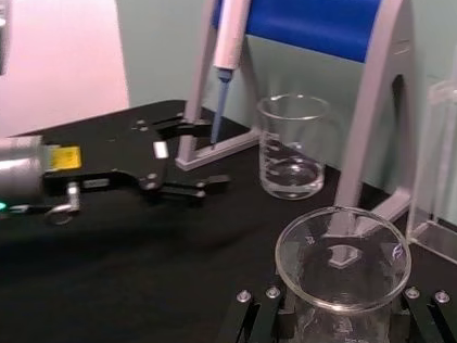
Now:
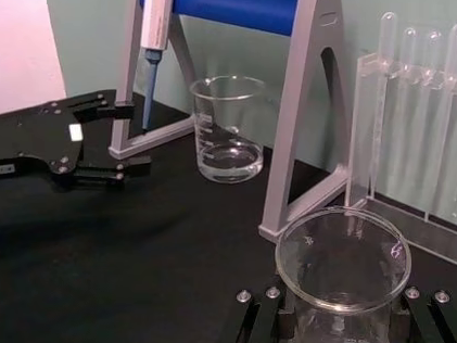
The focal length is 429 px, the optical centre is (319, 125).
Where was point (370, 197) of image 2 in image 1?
[433, 221]
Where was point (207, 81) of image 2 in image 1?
[273, 99]
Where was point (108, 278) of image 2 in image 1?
[181, 289]
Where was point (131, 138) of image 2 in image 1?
[197, 150]
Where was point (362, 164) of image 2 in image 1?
[425, 189]
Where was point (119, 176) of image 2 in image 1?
[200, 194]
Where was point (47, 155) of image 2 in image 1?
[136, 171]
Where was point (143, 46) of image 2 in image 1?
[216, 65]
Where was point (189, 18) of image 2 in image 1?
[258, 39]
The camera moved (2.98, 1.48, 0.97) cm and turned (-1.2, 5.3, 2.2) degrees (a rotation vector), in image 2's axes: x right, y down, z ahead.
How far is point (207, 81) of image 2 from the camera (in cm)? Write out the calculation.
In image 1: (273, 99)
Lens distortion: small
With the camera's turn undone = (273, 99) rotated by (1.2, -5.3, -2.2) degrees = (231, 92)
Shift in x = 231 - 207 = 24 px
Pixels from centre = 231 - 319 = -88 px
Depth = (focal length * move right - pixels from centre * move ahead) / shift = (429 * 2.98 - (-88) * 0.97) / 24 = (1278.42 - (-85.36)) / 24 = 1363.78 / 24 = 56.8 cm
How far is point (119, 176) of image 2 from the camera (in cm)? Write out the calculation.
In image 1: (200, 194)
Lens distortion: small
With the camera's turn undone = (200, 194) rotated by (1.2, -5.3, -2.2) degrees = (159, 192)
Shift in x = 159 - 119 = 40 px
Pixels from centre = 159 - 319 = -160 px
Depth = (focal length * move right - pixels from centre * move ahead) / shift = (429 * 2.98 - (-160) * 0.97) / 40 = (1278.42 - (-155.2)) / 40 = 1433.62 / 40 = 35.8 cm
